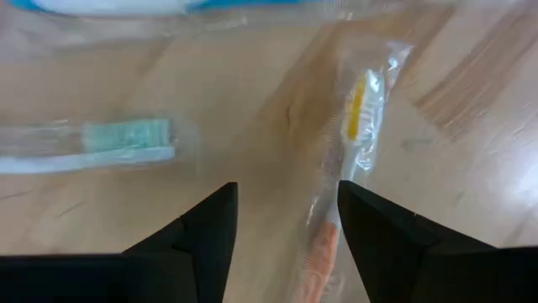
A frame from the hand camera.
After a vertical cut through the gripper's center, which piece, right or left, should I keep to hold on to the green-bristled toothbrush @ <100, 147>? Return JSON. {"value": "left"}
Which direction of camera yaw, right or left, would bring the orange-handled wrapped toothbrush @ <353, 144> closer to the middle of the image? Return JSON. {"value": "right"}
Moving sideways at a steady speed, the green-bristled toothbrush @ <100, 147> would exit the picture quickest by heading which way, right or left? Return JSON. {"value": "left"}
